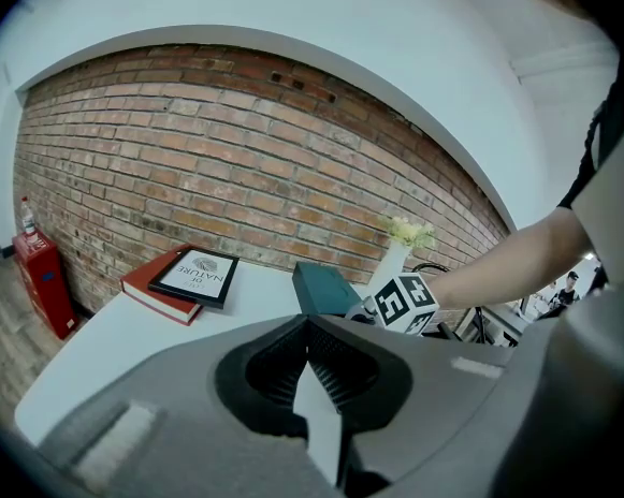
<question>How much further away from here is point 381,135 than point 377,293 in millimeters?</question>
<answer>244 mm</answer>
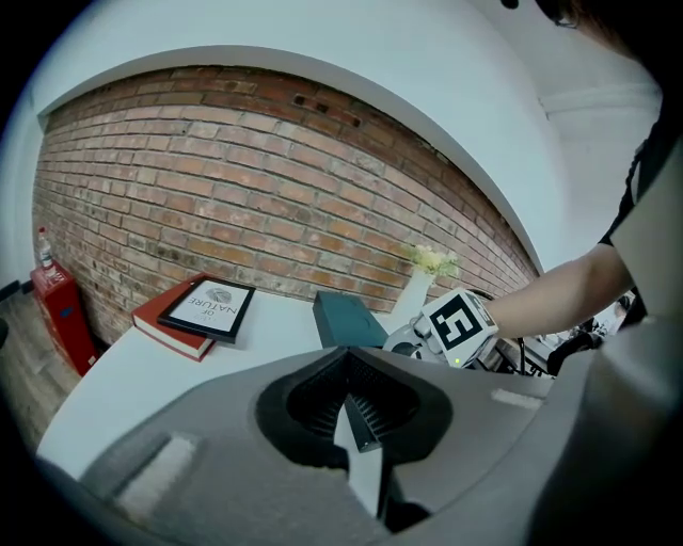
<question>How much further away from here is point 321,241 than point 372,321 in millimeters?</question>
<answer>81 mm</answer>
